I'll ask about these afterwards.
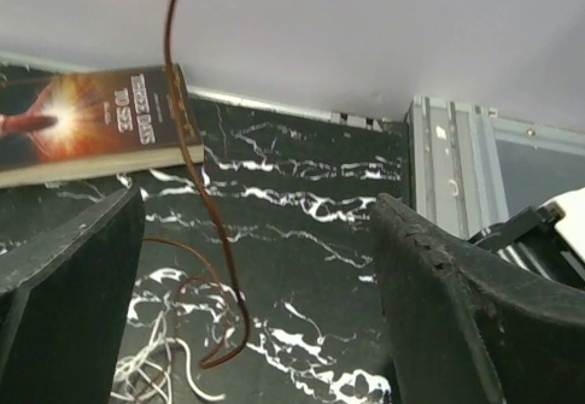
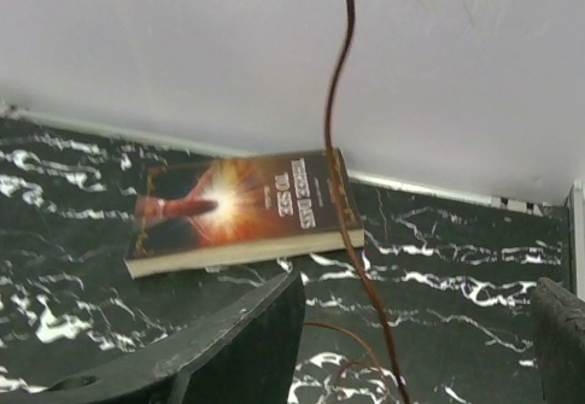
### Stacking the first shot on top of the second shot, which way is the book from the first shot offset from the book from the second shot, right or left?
left

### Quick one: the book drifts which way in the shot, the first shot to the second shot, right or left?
right

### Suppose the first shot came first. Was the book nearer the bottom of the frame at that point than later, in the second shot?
no

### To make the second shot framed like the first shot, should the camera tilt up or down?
down

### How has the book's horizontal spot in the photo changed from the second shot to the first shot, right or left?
left

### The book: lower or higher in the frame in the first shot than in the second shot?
higher

